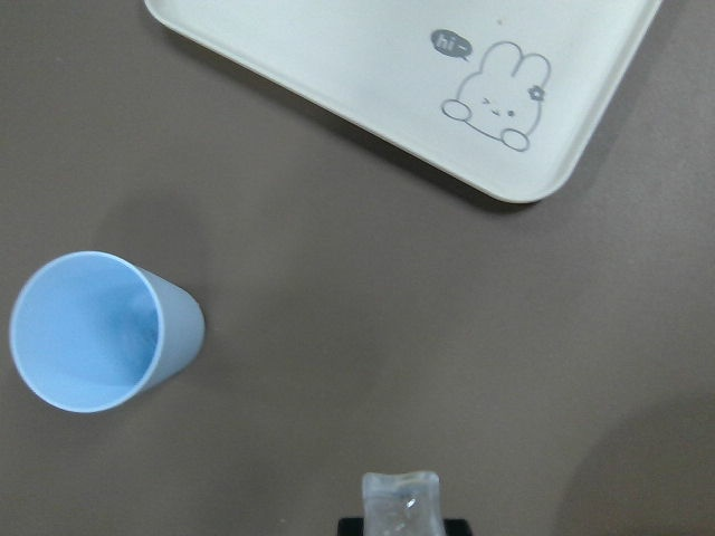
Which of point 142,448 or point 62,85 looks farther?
point 62,85

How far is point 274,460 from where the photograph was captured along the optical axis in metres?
0.315

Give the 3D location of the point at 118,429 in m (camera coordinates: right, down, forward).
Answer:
(-0.150, 0.102, 0.323)

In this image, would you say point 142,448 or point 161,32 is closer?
point 142,448

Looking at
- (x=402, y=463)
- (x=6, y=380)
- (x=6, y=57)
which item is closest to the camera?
(x=402, y=463)

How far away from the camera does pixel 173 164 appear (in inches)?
13.42

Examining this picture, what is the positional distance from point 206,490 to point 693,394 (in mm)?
297

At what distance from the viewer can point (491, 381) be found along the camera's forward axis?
1.023 ft

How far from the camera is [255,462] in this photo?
0.315 m

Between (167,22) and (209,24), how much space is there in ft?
0.089

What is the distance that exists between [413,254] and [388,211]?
32mm

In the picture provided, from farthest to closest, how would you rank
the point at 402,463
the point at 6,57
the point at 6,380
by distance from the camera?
the point at 6,57
the point at 6,380
the point at 402,463

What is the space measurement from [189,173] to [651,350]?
308 millimetres

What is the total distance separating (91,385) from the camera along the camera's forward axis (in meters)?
0.274

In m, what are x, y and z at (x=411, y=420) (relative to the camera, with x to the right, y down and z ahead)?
(0.032, 0.093, 0.312)

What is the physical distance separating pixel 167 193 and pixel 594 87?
0.283 metres

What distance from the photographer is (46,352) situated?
265 mm

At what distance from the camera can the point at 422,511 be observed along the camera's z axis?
147mm

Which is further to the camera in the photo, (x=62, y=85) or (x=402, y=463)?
(x=62, y=85)

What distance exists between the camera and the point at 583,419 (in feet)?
1.004

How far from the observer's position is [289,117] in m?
0.339

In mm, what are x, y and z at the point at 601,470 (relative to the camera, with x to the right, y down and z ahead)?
(142, 120, 302)

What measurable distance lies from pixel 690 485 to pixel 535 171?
0.205 meters
